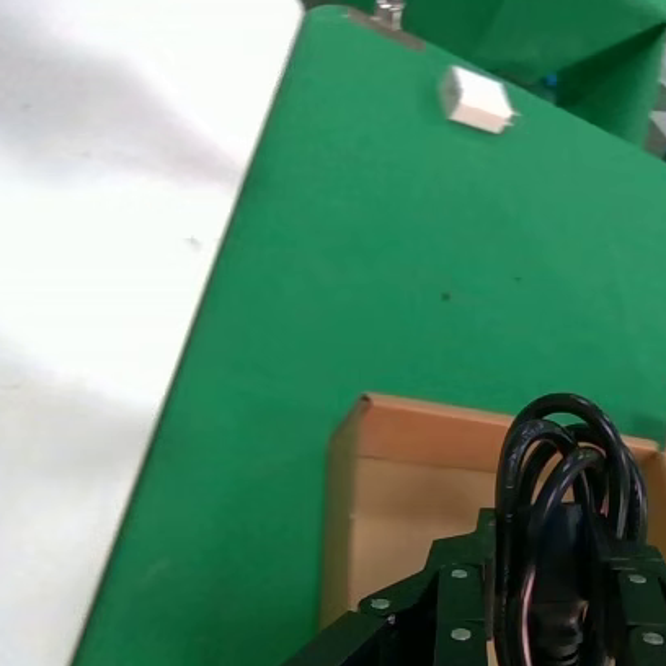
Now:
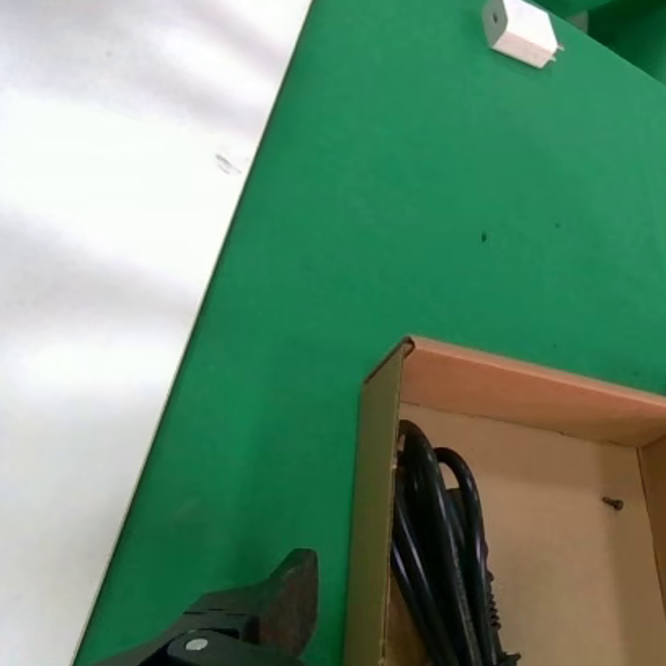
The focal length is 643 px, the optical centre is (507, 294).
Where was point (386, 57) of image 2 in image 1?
[347, 136]
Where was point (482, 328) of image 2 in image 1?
[445, 382]
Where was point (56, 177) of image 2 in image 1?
[36, 269]
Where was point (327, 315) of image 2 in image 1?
[293, 379]
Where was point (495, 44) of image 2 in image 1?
[451, 116]
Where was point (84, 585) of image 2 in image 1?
[60, 647]
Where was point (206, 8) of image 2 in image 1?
[176, 106]
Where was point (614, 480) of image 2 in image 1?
hidden
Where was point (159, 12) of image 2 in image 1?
[132, 113]
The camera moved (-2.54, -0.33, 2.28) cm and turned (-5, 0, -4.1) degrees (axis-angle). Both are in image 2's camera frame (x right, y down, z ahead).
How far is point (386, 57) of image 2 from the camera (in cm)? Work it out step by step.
Match in image 1: (347, 136)
Lens distortion: small
With the camera's turn undone = (347, 136) rotated by (5, 0, 4.1) degrees = (357, 64)
Disparity in x = 357 - 386 = -29 px
Pixels from centre = 357 - 507 = -150 px
Depth = (focal length × move right - pixels from centre × move ahead) / disparity = (643 × (-2.54) - (-150) × 2.28) / (-29) = (-1633.22 - (-342)) / (-29) = -1291.22 / (-29) = 44.5 cm
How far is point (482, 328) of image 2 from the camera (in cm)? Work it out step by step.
Match in image 1: (445, 382)
Lens distortion: small
With the camera's turn undone = (445, 382) rotated by (5, 0, 4.1) degrees = (441, 321)
Disparity in x = 441 - 482 = -41 px
Pixels from centre = 441 - 507 = -66 px
Depth = (focal length × move right - pixels from centre × move ahead) / disparity = (643 × (-2.54) - (-66) × 2.28) / (-41) = (-1633.22 - (-150.48)) / (-41) = -1482.74 / (-41) = 36.2 cm
